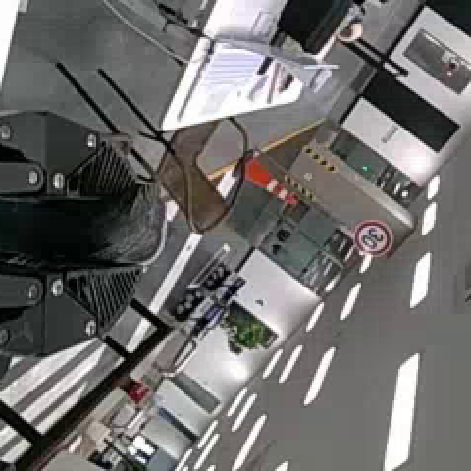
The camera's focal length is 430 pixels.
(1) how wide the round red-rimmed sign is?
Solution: about 43 centimeters
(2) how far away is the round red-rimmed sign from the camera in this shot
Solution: about 497 centimeters
